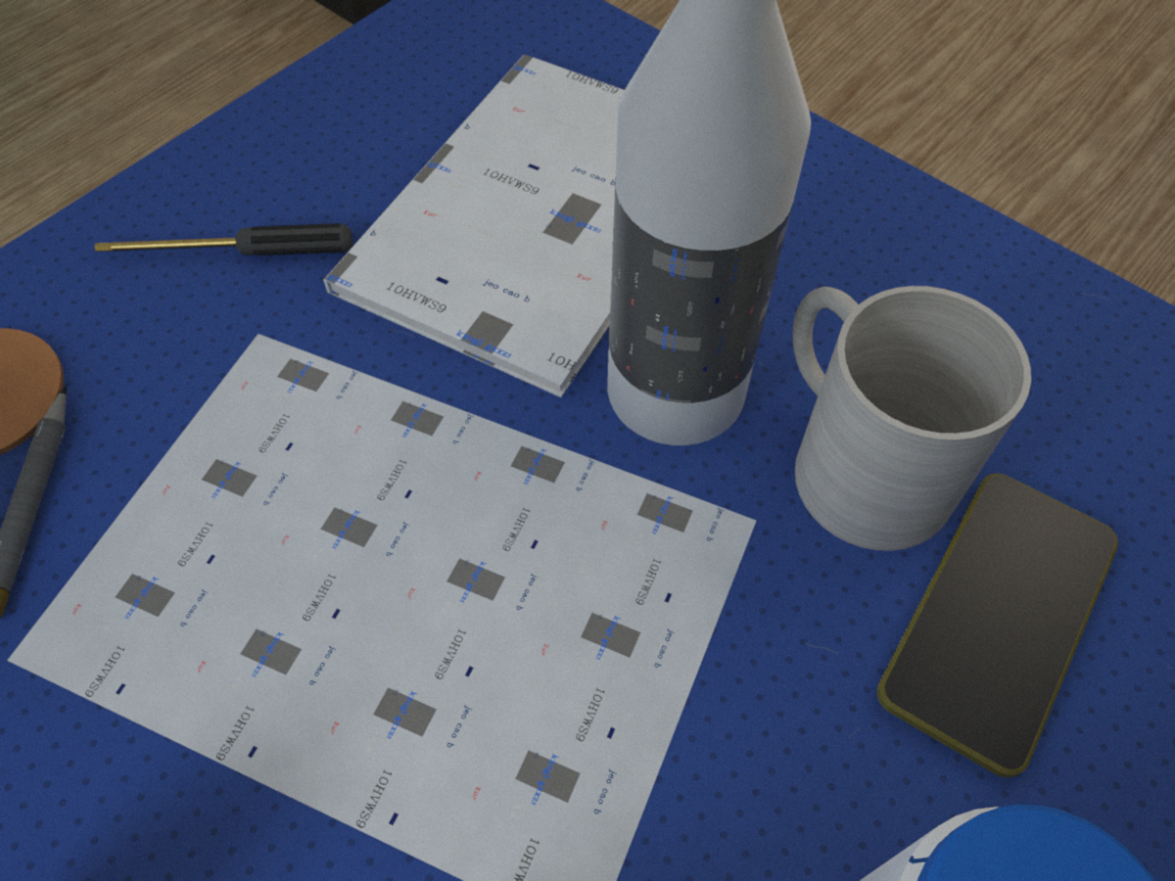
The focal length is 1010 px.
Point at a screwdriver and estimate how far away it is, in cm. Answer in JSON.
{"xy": [258, 241], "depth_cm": 59.2}
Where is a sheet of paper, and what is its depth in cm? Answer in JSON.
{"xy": [402, 618], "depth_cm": 48.4}
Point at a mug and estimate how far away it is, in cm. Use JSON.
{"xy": [917, 384], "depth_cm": 51.3}
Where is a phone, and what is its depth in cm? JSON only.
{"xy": [999, 625], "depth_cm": 47.6}
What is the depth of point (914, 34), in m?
1.928
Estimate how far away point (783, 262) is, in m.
0.606
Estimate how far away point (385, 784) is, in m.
0.443
